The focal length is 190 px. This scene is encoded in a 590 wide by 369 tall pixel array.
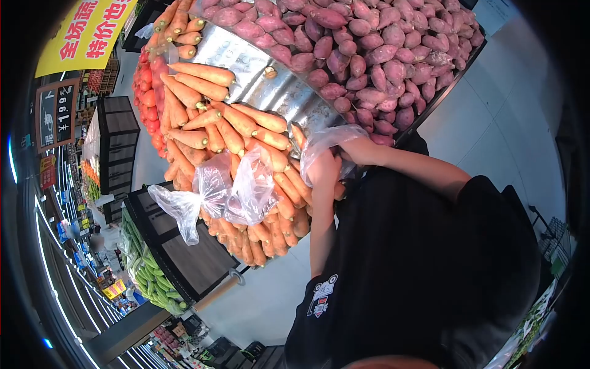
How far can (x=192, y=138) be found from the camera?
1.466ft

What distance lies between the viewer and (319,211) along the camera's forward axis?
0.474m

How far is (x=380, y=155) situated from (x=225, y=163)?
39.4 cm

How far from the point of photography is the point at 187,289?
4.956 ft

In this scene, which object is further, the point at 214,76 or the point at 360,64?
the point at 214,76

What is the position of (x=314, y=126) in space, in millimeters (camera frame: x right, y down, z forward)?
(61, -204, 555)

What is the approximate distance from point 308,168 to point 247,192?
17.2 centimetres

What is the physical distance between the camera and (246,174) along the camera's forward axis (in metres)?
0.412

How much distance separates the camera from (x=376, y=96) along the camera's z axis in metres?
0.390

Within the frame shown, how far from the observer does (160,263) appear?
1.488 meters

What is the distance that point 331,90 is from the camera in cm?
43.5

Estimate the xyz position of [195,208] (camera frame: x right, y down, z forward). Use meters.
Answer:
(-0.272, 0.043, 0.469)

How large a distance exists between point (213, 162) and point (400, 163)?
1.496 feet

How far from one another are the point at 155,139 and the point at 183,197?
0.583 meters

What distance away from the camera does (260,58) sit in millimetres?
413

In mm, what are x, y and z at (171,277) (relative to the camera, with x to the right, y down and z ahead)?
(-1248, 854, 1472)

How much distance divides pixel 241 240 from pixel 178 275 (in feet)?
4.612

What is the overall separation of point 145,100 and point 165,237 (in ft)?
5.568

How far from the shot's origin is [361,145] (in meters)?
0.432
